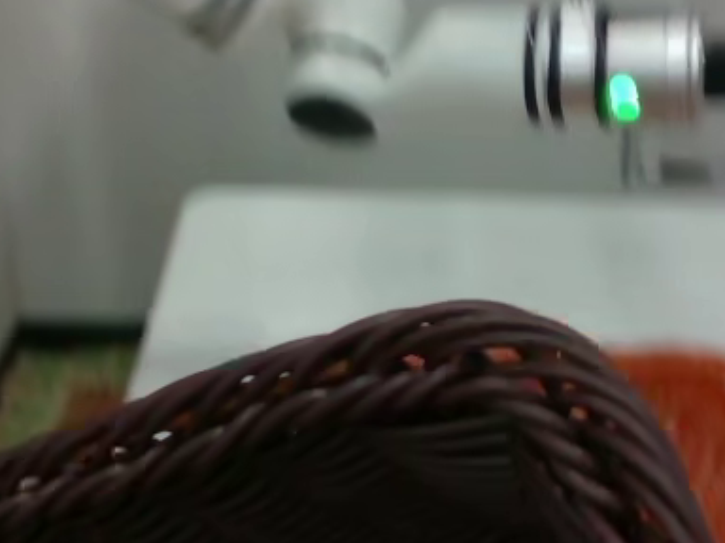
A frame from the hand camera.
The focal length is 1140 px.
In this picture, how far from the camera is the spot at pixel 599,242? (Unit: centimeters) roughly 87.4 centimeters
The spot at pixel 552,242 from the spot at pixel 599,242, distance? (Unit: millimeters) roughly 37 millimeters
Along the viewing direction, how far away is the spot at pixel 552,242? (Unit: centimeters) roughly 87.1 centimeters
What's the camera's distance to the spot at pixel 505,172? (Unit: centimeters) roughly 121.1 centimeters
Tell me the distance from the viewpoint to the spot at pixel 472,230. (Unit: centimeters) roughly 88.2 centimeters
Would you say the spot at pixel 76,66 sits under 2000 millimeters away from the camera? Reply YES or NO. YES
